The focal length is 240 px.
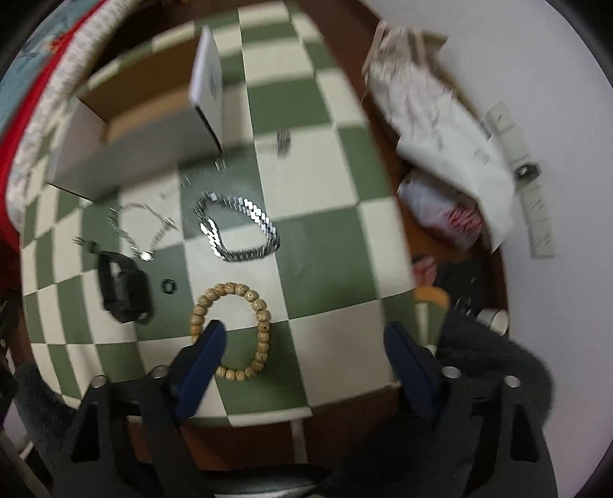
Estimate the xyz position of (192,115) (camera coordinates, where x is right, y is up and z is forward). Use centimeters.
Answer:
(-8.0, 10.4, 13.1)

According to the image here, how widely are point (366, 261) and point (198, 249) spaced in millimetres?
140

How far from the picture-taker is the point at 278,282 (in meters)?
0.19

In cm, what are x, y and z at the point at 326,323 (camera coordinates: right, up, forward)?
(1.7, -5.0, 18.5)

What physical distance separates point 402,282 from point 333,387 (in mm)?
108

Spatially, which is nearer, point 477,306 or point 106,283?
point 106,283

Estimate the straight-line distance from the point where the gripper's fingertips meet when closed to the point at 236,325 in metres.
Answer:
0.08

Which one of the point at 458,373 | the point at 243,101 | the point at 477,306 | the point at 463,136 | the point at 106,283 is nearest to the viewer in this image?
the point at 458,373

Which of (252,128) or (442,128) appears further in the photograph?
(442,128)

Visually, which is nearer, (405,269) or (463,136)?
(405,269)

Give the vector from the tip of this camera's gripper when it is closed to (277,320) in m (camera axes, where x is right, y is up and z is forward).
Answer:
(-0.023, -0.011, 0.055)

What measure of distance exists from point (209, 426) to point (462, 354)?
0.28 metres

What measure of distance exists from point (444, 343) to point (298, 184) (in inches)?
9.62

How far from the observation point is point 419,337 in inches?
7.41

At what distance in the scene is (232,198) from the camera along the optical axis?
0.620 ft

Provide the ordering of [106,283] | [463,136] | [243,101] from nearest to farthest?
[106,283] → [243,101] → [463,136]

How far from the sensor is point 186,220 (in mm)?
187

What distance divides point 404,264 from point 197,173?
0.20 metres

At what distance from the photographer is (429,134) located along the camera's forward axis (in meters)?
0.46

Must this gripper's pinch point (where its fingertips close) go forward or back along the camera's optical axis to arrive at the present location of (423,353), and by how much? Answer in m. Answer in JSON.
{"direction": "back", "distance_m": 0.050}

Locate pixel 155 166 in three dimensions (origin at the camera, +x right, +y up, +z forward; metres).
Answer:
(-0.142, 0.090, 0.180)

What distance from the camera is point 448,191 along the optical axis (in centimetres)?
48.8

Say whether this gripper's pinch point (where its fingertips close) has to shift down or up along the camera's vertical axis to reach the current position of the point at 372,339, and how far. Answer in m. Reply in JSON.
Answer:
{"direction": "down", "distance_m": 0.030}

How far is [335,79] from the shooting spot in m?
0.20

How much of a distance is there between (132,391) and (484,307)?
878 mm

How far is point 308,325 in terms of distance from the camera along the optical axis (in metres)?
0.18

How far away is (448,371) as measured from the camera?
0.07 metres
